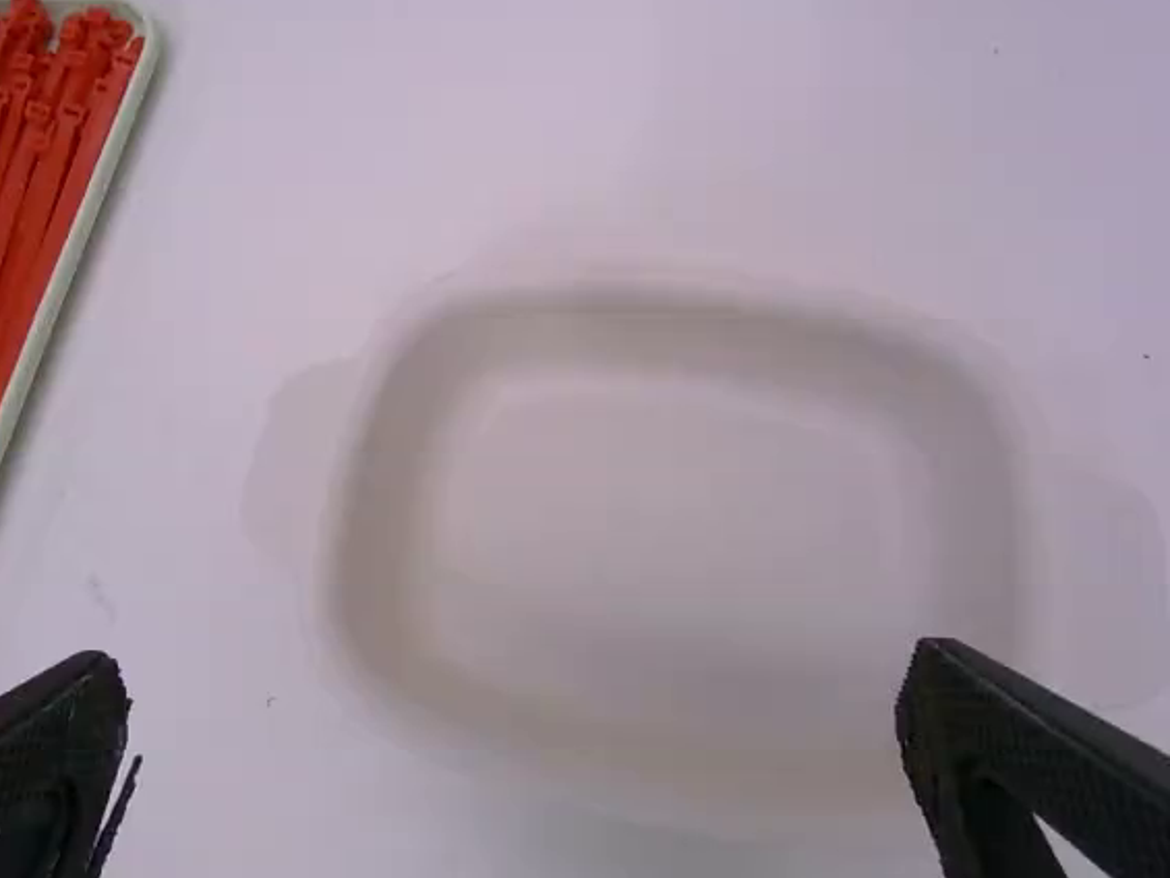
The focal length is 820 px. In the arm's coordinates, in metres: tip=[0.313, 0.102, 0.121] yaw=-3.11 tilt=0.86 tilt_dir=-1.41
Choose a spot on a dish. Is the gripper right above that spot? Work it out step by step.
Dish: at (674, 313)
Spot straight below the gripper: (593, 716)
Error right in the image ~ 0.032 m
Error up in the image ~ 0.115 m
Image right, in the arm's axes = (cos(yaw), sin(yaw)) = (cos(-3.11), sin(-3.11)) = (-1.000, -0.032)
Image up, in the arm's axes = (-sin(yaw), cos(yaw)) = (0.032, -1.000)
Move = error right * image right + error up * image up = 0.032 * (-1.000, -0.032) + 0.115 * (0.032, -1.000) = (-0.028, -0.116) m
Goal = tip + move = (0.313, 0.102) + (-0.028, -0.116) = (0.285, -0.014) m
Distance to move = sqrt((-0.028)**2 + (-0.116)**2) = 0.119 m
Lined up (within 0.02 m)? 0.119 >= 0.02, so no
